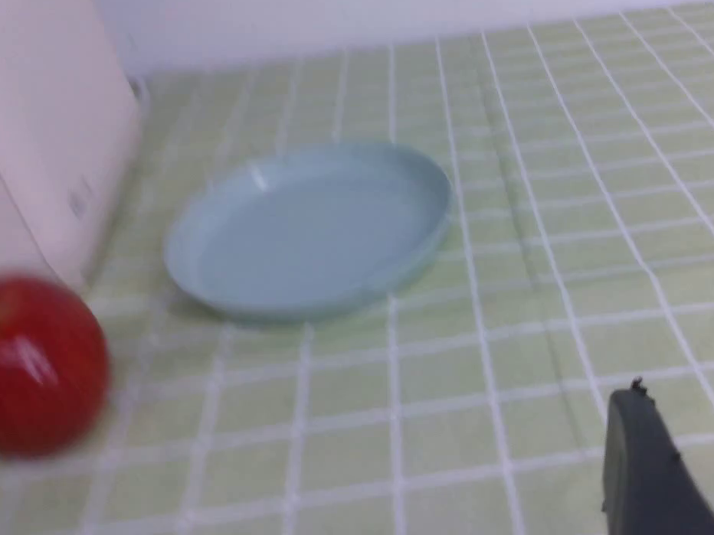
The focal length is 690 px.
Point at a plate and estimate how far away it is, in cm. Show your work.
Location: (308, 229)
Edges: (168, 270), (451, 198)
Size in the image = sqrt((451 - 168)**2 + (270 - 198)**2) = 292 px
Physical size ~ 18.4 cm
Distance = focal length * physical size / size in the image = 690 * 18.4 / 292 = 43.5 cm
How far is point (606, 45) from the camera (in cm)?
67.0
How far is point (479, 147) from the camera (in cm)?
53.7
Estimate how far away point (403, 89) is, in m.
0.651
